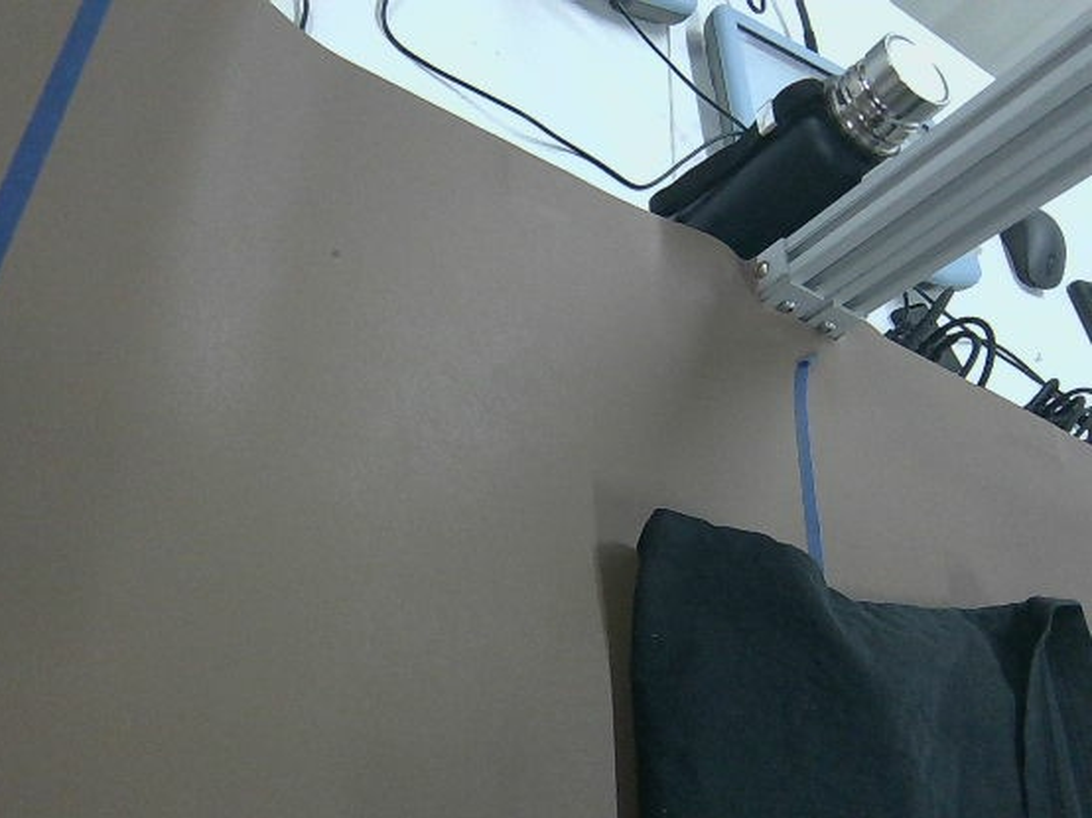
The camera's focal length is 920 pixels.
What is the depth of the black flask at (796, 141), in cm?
50.3
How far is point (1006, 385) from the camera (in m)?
0.86
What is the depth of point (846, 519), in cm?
50.0
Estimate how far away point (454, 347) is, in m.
0.41
